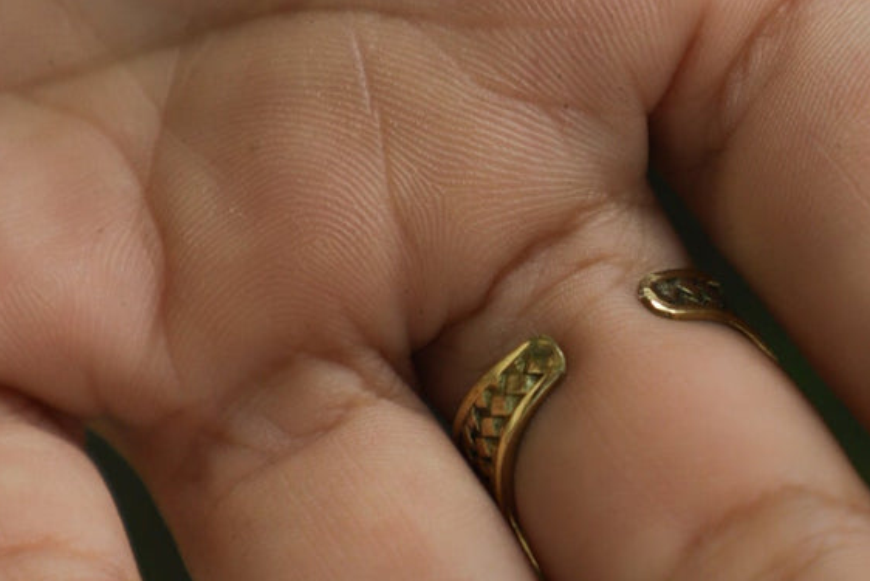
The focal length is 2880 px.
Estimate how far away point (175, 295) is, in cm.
18.7
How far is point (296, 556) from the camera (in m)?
0.17
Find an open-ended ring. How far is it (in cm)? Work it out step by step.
Location: (547, 367)
Endpoints: (466, 453), (714, 279)
Span in the image = sqrt((714 - 466)^2 + (453 - 279)^2) = 303 px
Physical span: about 1.9 cm
Depth = focal length * physical span / span in the image = 2880 * 1.9 / 303 = 18.1 cm
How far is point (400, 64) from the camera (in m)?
0.19
